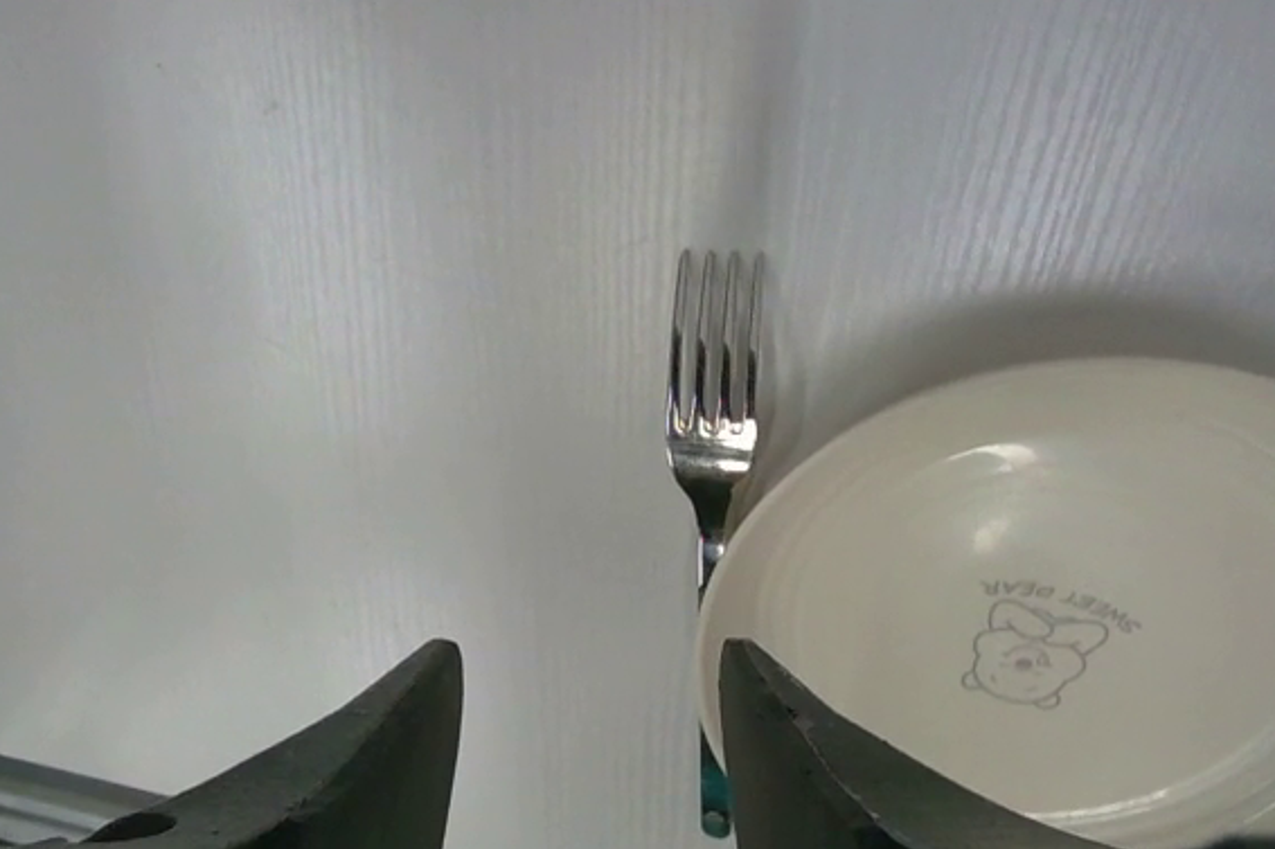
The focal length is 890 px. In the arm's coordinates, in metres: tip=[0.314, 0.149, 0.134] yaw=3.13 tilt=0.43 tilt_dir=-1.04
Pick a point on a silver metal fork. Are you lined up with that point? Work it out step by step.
Silver metal fork: at (717, 300)
Where the gripper would land: (682, 418)
Gap right in the image ≈ 0.007 m
Gap up in the image ≈ 0.031 m
Image right, in the arm's axes = (cos(yaw), sin(yaw)) = (cos(3.13), sin(3.13)) = (-1.000, 0.012)
Image up, in the arm's axes = (-sin(yaw), cos(yaw)) = (-0.012, -1.000)
Move = gap right × image right + gap up × image up = 0.007 × (-1.000, 0.012) + 0.031 × (-0.012, -1.000) = (-0.007, -0.031) m
New position = tip + move = (0.314, 0.149) + (-0.007, -0.031) = (0.307, 0.118) m
Distance to move = √((-0.007)² + (-0.031)²) = 0.032 m
Lined up (within 0.02 m)? 0.032 ≥ 0.02, so no
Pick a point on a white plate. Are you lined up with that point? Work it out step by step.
White plate: at (1053, 575)
Where the gripper would land: (682, 418)
Gap right in the image ≈ 0.108 m
Gap up in the image ≈ -0.042 m
Image right, in the arm's axes = (cos(yaw), sin(yaw)) = (cos(3.13), sin(3.13)) = (-1.000, 0.012)
Image up, in the arm's axes = (-sin(yaw), cos(yaw)) = (-0.012, -1.000)
Move = gap right × image right + gap up × image up = 0.108 × (-1.000, 0.012) + (-0.042) × (-0.012, -1.000) = (-0.107, 0.043) m
New position = tip + move = (0.314, 0.149) + (-0.107, 0.043) = (0.207, 0.192) m
Distance to move = √((-0.107)² + 0.043²) = 0.115 m
Lined up (within 0.02 m)? 0.115 ≥ 0.02, so no
